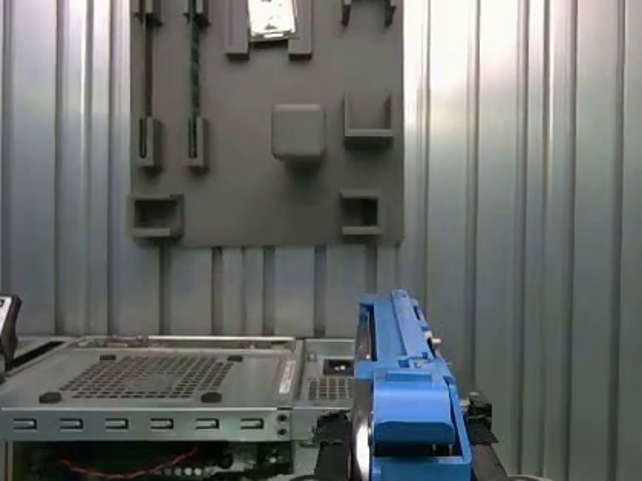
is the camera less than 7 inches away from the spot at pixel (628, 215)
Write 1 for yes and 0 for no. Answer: 0
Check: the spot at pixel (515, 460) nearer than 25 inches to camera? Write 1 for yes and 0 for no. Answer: 1
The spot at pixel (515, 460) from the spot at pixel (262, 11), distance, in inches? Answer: approx. 15.8 inches
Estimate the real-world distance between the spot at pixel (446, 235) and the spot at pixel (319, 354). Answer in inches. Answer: approx. 5.3 inches
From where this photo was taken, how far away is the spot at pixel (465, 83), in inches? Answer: approx. 18.4 inches
